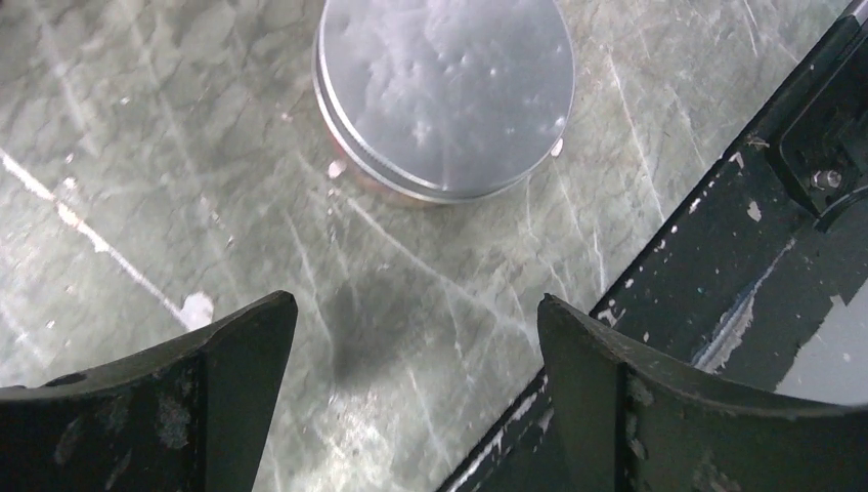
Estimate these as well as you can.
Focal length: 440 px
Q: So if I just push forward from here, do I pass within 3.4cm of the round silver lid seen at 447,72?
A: no
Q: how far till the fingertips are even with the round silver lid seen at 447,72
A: The fingertips would draw level with the round silver lid seen at 447,72 after a forward move of 43mm.
